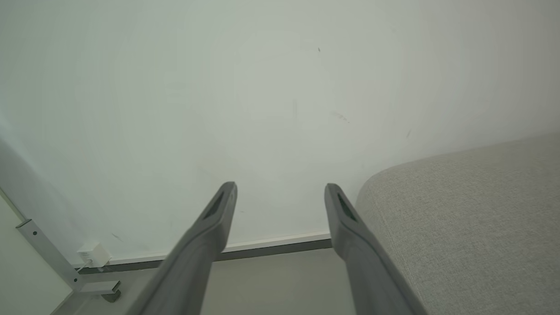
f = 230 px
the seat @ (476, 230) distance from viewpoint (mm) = 253
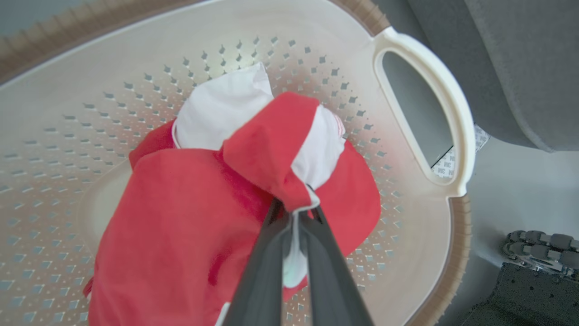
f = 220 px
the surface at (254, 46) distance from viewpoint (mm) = 149
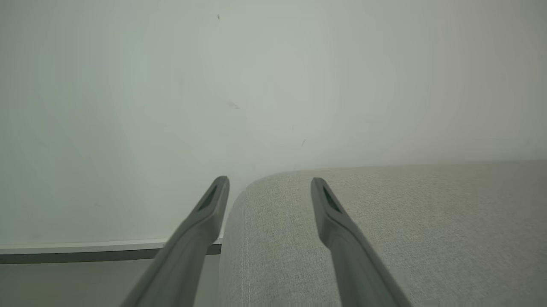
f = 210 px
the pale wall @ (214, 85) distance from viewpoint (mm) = 422
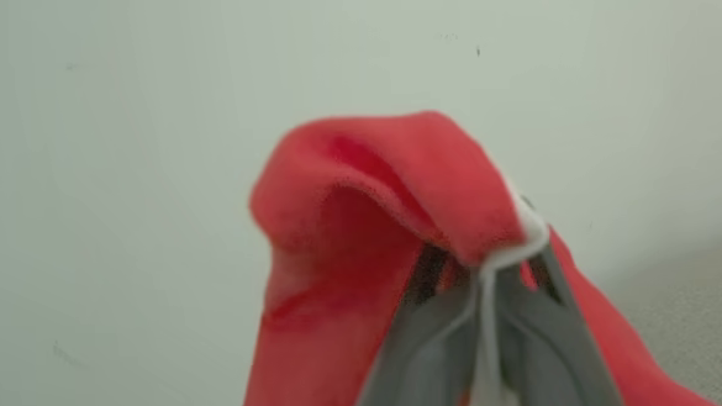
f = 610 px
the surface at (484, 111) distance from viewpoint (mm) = 638
